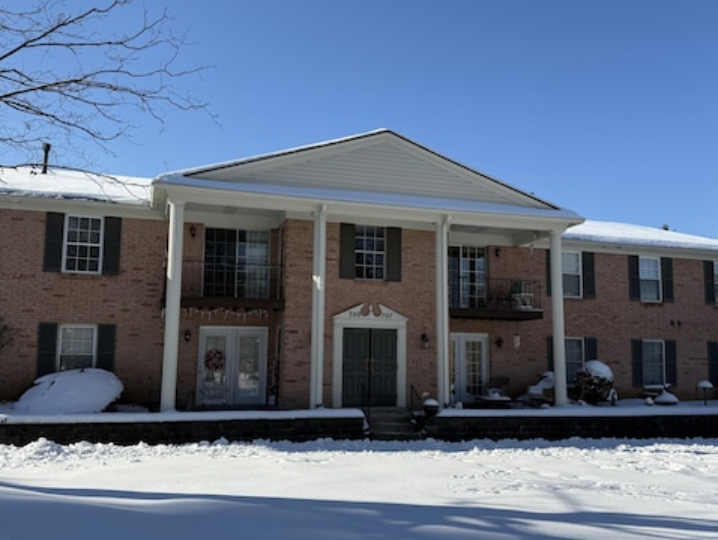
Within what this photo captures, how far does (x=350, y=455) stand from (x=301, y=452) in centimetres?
92

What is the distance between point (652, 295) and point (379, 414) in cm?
1078

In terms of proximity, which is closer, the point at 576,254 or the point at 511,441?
the point at 511,441

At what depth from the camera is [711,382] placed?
20.6 meters

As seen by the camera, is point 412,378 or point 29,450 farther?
point 412,378

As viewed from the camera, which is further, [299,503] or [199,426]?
[199,426]

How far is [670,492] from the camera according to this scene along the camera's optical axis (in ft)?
26.3

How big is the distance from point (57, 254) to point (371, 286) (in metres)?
7.79

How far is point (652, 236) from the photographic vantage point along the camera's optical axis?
2175 cm

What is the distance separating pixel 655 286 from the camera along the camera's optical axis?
20.6 meters

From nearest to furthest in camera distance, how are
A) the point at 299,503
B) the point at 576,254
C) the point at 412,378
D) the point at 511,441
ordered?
the point at 299,503 → the point at 511,441 → the point at 412,378 → the point at 576,254

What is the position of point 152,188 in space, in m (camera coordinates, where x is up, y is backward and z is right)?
(1.85, -14.64, -4.73)

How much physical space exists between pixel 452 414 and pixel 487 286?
5.76 m

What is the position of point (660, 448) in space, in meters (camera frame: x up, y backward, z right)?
(-3.66, -13.01, 6.16)

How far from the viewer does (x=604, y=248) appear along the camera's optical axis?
2014 centimetres

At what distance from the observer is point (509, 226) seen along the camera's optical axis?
55.0 ft

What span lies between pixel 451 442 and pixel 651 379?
32.7ft

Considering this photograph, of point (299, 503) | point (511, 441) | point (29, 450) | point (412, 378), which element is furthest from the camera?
point (412, 378)

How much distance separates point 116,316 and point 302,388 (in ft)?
16.4

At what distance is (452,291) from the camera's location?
18577mm

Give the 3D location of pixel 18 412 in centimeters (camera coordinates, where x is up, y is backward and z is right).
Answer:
(-298, -1326, -710)

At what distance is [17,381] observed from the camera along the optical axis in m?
14.9

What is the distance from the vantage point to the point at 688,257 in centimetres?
2096
